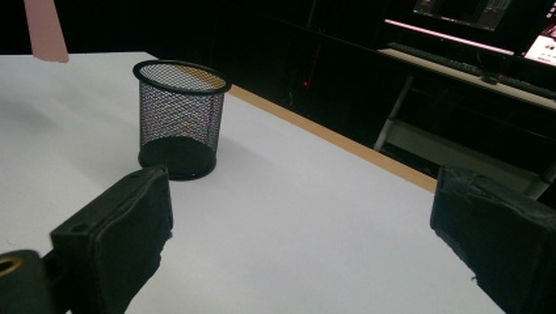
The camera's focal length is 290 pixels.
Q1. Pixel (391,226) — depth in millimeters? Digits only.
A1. 309

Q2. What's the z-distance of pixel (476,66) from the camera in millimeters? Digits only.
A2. 1342

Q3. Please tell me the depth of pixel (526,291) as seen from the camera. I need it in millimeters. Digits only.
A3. 61

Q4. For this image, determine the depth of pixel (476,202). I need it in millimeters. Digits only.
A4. 72

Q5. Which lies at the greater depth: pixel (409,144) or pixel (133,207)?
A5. pixel (409,144)

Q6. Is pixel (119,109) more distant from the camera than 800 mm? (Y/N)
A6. N

